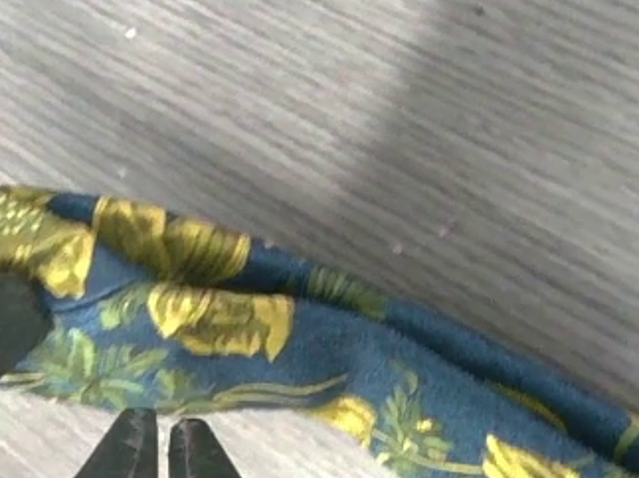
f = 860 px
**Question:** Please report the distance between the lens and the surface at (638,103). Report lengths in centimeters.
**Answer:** 13.3 centimeters

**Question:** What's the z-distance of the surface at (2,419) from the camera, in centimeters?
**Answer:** 24.4 centimeters

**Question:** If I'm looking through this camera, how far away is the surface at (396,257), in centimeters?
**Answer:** 16.0 centimeters

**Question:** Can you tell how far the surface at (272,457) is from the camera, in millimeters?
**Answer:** 194 millimeters

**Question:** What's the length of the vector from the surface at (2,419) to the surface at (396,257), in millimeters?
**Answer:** 147 millimeters

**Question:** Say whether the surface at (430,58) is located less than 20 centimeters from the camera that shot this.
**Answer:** Yes

